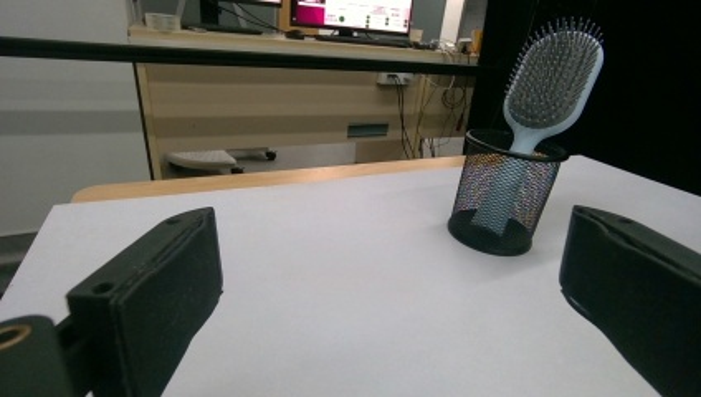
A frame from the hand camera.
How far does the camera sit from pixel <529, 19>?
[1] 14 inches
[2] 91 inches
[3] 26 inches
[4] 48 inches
[4]
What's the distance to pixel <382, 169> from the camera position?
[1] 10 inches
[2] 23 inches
[2]
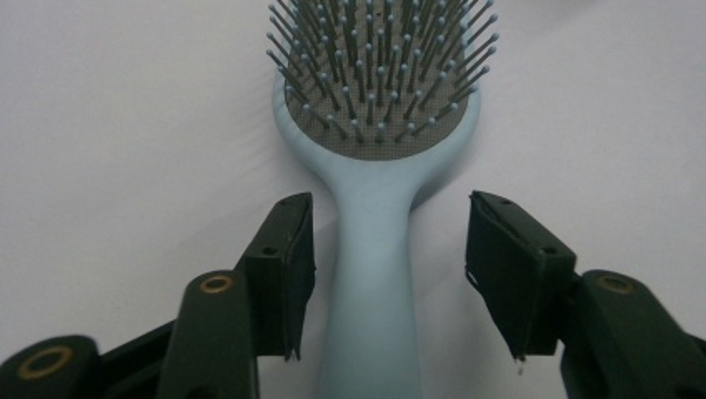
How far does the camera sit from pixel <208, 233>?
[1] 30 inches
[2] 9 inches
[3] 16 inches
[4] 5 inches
[4]
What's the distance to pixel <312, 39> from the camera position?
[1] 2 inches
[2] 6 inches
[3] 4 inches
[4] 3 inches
[3]
